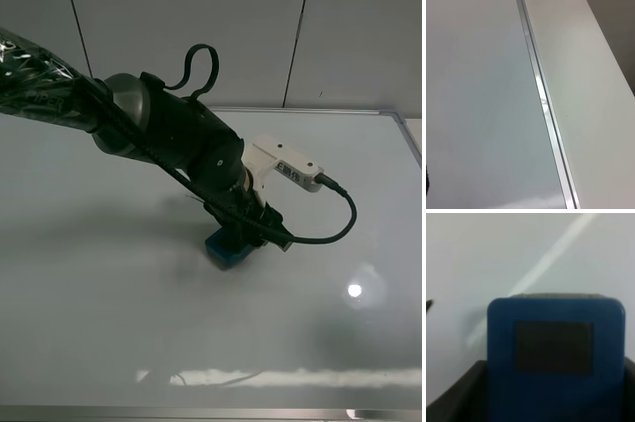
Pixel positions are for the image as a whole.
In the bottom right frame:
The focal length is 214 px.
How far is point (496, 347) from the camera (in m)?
0.091
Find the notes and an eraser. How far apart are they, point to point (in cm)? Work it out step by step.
Notes: pixel (427, 304), depth ~ 15.4 cm
Eraser: pixel (555, 357), depth ~ 8.9 cm
Gap in the image plane ~ 8.8 cm
Depth gap = 15.4 - 8.9 = 6.5 cm
Straight-line distance = sqrt(gap in the image plane**2 + depth gap**2) = sqrt(8.8**2 + 6.5**2) = 10.9 cm
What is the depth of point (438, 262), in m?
0.156
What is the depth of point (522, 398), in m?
0.090
